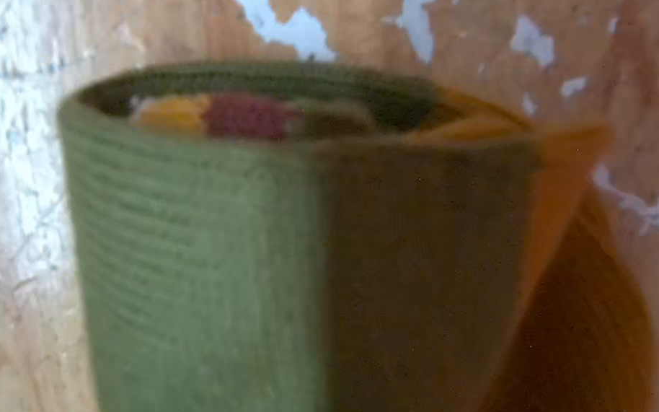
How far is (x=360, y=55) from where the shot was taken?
3.51 inches

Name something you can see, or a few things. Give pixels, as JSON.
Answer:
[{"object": "rolled green sock", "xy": [251, 300]}]

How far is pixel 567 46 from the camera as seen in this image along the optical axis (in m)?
0.097

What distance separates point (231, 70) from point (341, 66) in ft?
0.065

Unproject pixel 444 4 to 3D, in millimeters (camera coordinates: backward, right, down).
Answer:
(-90, 20, -34)

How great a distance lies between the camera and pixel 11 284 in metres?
0.089

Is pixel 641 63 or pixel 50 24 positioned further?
pixel 641 63

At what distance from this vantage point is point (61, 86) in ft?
0.262

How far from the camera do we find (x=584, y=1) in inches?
3.73

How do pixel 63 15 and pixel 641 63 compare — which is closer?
pixel 63 15

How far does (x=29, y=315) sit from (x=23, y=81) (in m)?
0.045

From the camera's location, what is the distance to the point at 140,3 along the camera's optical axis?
7.8 cm

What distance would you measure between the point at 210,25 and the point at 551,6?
0.202 ft

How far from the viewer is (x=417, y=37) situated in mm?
90

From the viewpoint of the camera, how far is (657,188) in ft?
0.363

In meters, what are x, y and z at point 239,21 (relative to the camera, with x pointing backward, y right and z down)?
(-0.083, -0.016, -0.031)
